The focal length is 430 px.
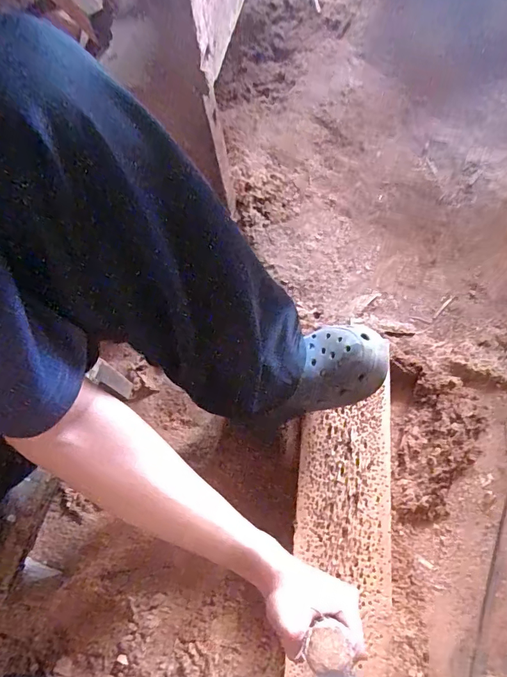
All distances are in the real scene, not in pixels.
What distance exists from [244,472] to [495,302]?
48.9 cm

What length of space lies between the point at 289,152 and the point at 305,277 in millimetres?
236

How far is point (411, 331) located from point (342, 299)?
0.124 metres

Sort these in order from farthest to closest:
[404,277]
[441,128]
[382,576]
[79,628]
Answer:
[441,128], [404,277], [79,628], [382,576]

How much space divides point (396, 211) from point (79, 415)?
662 millimetres

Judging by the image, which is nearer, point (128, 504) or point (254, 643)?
point (128, 504)

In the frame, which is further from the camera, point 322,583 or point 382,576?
point 382,576

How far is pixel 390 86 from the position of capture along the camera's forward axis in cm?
88.6

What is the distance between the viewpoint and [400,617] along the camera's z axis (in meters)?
0.490

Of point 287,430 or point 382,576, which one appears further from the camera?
point 287,430

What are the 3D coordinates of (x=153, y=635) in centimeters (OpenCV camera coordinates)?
(-12.7, 38.9, 52.4)

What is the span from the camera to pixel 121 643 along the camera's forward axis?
1.727 feet

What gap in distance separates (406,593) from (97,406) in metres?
0.466

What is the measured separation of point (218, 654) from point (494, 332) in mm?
619

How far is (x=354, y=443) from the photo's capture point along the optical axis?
55.3 centimetres

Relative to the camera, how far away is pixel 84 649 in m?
0.535

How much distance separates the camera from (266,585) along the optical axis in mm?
345

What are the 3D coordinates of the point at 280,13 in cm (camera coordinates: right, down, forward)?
(6.8, -64.7, 98.1)

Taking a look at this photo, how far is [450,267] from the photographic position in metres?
0.715

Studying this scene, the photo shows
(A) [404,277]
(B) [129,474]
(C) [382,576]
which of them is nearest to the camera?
(B) [129,474]

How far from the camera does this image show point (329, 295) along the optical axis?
0.719 meters

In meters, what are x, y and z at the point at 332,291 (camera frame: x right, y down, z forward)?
(0.137, -0.069, 0.722)

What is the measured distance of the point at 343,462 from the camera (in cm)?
54.3
